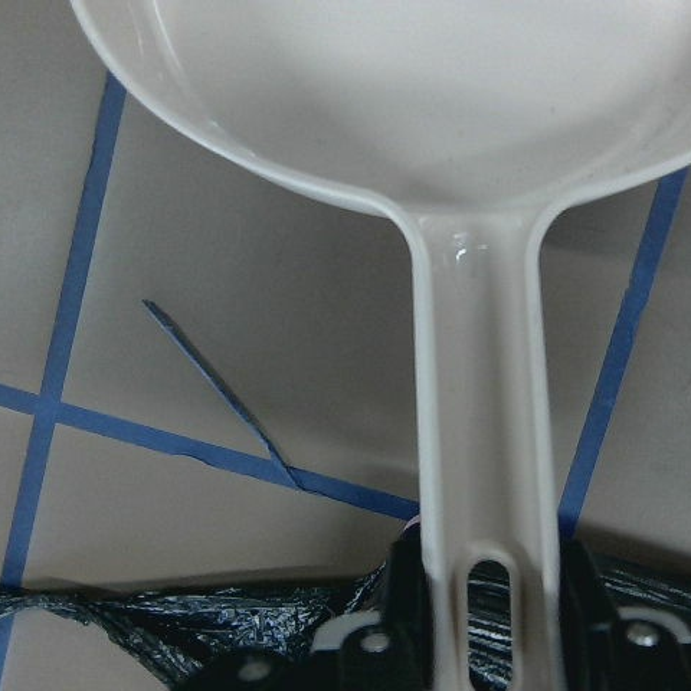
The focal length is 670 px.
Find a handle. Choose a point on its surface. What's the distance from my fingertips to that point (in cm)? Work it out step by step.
Where the fingertips would meet: at (487, 587), depth ≈ 16.0 cm
Handle: at (487, 495), depth ≈ 15.2 cm
Forward = object depth - fingertip depth = 15.2 - 16.0 = -0.8 cm
Right of the fingertips ≈ -0.1 cm
Down from the fingertips ≈ -2.4 cm
Total distance = √(forward² + right² + down²) = √((-0.8)² + (-0.1)² + (-2.4)²) = 2.5 cm
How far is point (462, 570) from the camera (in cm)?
14.4
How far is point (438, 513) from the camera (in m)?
0.146
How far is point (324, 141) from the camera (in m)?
0.218
